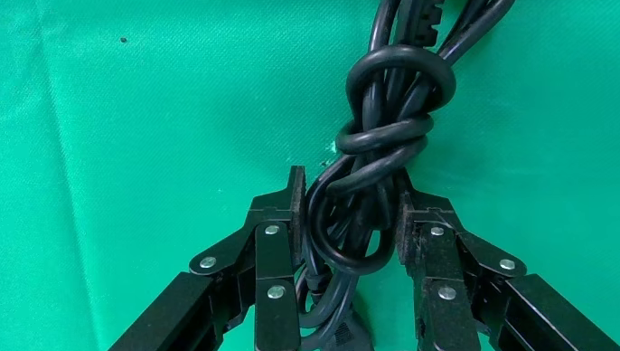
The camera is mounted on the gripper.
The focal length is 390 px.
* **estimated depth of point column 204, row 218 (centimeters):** 21.7
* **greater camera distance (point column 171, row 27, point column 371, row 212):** point column 171, row 27
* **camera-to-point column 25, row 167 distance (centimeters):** 23.3
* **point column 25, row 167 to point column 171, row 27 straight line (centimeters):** 12.4
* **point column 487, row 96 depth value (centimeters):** 17.1
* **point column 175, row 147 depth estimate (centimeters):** 20.9
